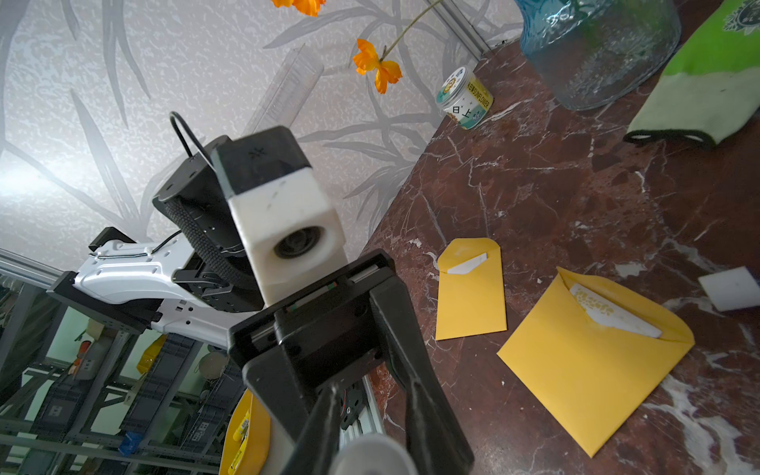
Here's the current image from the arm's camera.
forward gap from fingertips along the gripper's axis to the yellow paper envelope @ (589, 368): 10.2 cm
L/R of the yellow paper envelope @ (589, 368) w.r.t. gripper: right
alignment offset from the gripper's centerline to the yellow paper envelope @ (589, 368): right 19.1 cm, down 11.2 cm
